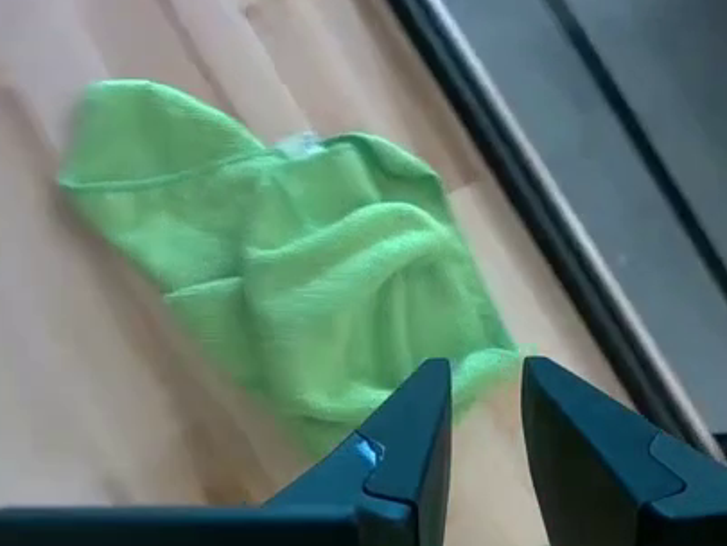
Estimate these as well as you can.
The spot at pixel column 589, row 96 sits 161.5 cm from the camera.
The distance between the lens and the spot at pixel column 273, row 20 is 38.6 cm.
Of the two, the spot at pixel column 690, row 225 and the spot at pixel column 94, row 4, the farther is the spot at pixel column 690, row 225.
